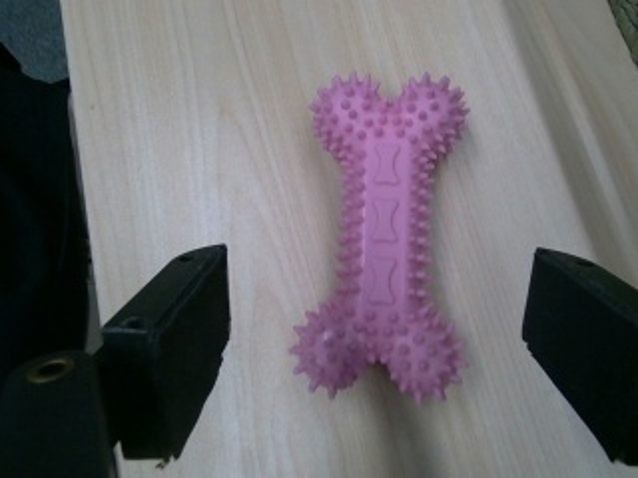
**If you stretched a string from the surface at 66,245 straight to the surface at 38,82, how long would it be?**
132 millimeters.

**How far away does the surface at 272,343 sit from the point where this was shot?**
171 millimeters.

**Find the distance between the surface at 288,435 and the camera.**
164 millimeters.

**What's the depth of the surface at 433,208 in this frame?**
175 millimeters.

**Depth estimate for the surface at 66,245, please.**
257 millimeters.

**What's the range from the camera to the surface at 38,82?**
306 millimeters.

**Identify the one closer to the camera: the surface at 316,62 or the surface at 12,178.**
The surface at 316,62.

